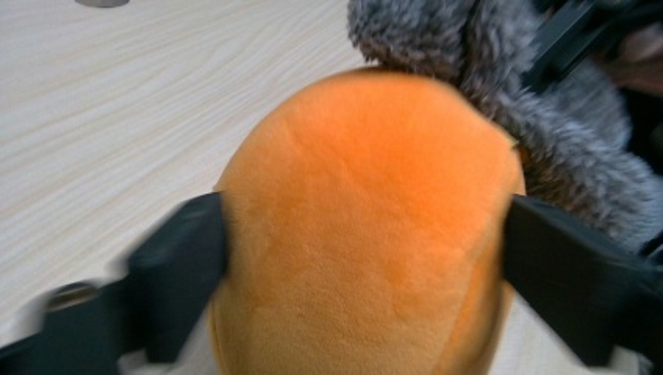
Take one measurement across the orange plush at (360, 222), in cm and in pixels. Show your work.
True span: about 7.0 cm
Opposite edges: (230, 222), (502, 222)
Span in pixels = 502 - 230 = 272 px
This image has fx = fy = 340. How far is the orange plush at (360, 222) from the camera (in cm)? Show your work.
Distance from the camera = focal length * true span / span in pixels = 340 * 7.0 / 272 = 8.8 cm
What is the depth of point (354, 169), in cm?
8.4
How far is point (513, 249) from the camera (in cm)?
8.5
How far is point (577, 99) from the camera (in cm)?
13.0
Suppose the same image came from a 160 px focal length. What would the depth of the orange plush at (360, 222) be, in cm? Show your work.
Distance from the camera = focal length * true span / span in pixels = 160 * 7.0 / 272 = 4.1 cm
